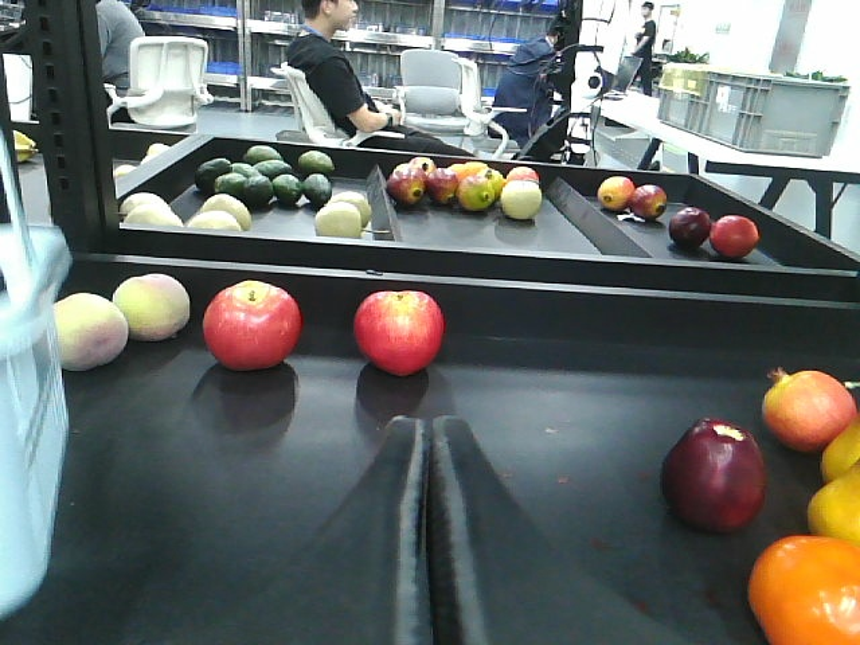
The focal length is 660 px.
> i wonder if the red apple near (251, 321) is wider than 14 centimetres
Nope
